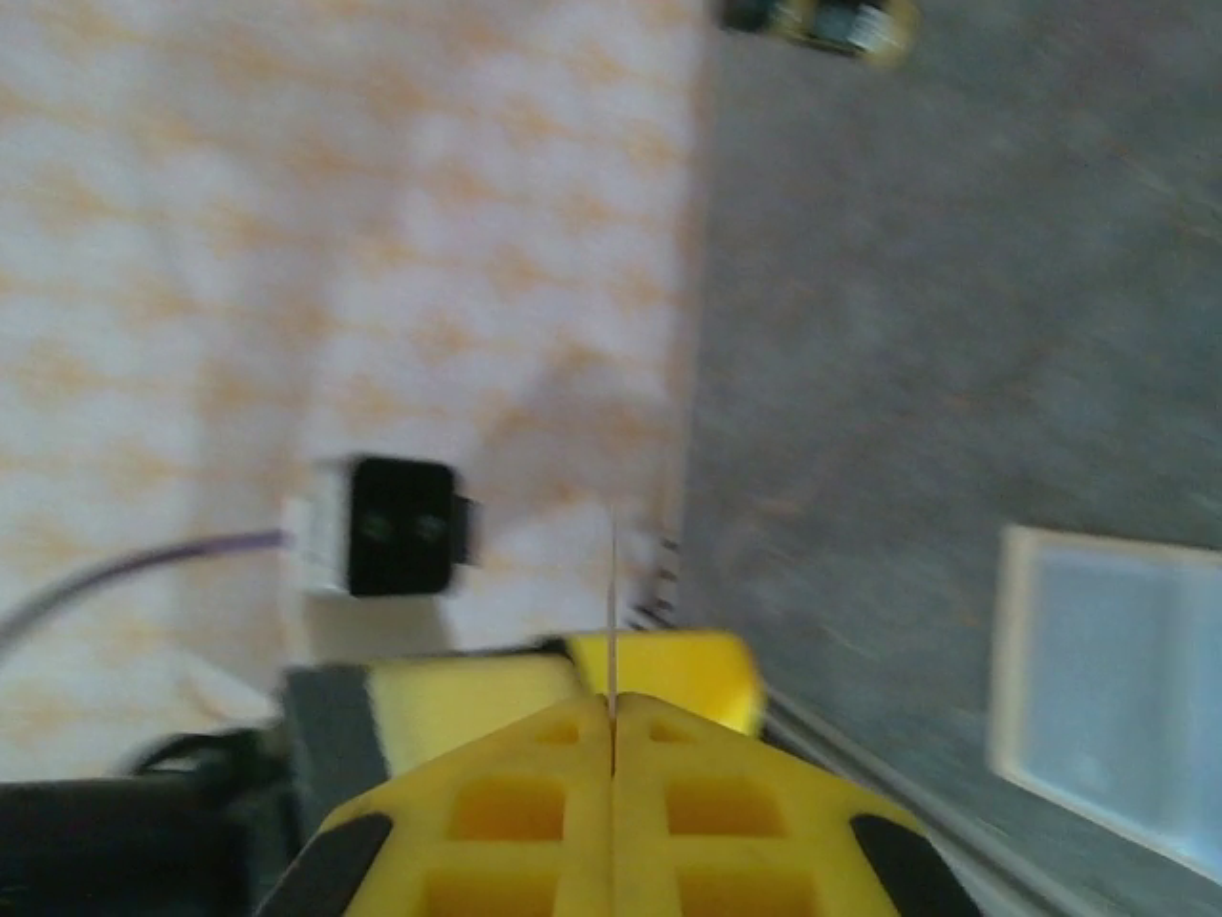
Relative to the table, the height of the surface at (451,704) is 249 mm.
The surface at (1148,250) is 0 mm above the table.
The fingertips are 234 mm off the table.
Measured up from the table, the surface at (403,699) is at 257 mm.
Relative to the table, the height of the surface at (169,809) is 315 mm.
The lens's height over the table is 265 mm.
